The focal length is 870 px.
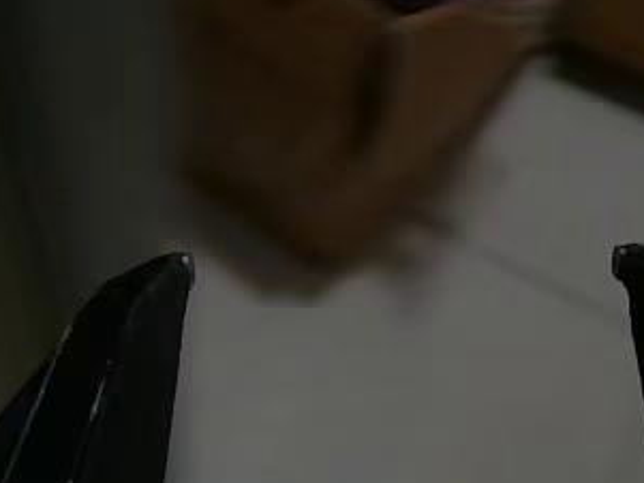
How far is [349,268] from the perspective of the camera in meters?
1.02

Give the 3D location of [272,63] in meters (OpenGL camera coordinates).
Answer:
(-0.047, 0.172, -0.822)

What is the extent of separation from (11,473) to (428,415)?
34.87 inches

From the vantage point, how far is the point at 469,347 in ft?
3.23

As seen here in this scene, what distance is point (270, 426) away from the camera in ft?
2.98

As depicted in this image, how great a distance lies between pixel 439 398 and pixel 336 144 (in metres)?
0.30

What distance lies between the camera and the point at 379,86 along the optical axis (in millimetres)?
804

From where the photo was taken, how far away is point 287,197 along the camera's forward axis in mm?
932

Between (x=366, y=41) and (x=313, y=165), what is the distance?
0.15 meters

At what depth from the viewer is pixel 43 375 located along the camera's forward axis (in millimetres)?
84

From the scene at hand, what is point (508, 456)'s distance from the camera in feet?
3.03

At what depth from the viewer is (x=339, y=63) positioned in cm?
78.7

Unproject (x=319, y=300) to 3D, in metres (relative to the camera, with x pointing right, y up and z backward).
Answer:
(-0.002, -0.063, -0.995)

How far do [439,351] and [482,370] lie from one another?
5.0 centimetres

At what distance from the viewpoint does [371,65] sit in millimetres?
787

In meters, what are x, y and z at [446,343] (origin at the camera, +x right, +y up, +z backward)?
(0.138, -0.110, -0.984)
